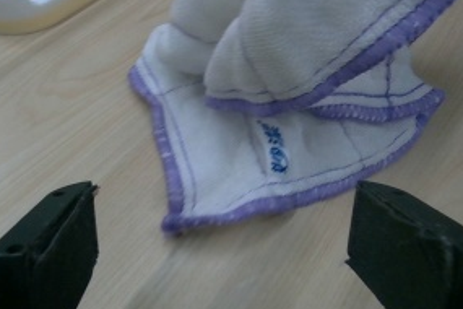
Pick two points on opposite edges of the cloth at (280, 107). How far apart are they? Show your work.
True size ~ 13.8 cm
Edges: (150, 107), (436, 107)
Apparent size = 436 - 150 = 286 px
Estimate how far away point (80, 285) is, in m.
0.087
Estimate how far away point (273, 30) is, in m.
0.105
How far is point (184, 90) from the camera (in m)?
0.181
